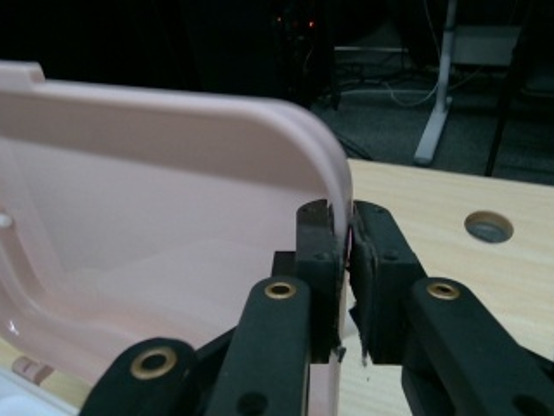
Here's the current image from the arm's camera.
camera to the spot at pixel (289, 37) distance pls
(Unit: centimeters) Estimated at 175.4 centimeters.
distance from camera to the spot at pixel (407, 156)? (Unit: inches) I'd estimate 58.2 inches.
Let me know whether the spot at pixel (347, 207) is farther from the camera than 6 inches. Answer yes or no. No.
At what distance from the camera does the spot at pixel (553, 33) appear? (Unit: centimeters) Close to 91.9 centimeters.
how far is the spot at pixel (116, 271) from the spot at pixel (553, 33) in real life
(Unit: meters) Around 1.181 meters.
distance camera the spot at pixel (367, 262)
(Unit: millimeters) Looks like 78 millimeters.
